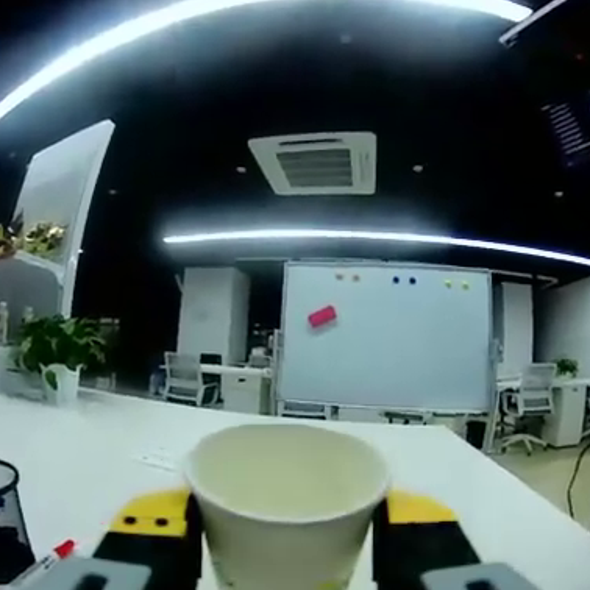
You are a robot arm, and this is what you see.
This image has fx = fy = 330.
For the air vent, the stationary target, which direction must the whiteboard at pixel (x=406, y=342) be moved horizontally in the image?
Left

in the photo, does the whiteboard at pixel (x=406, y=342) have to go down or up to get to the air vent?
Up

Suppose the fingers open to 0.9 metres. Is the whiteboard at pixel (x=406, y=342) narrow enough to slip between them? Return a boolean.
True

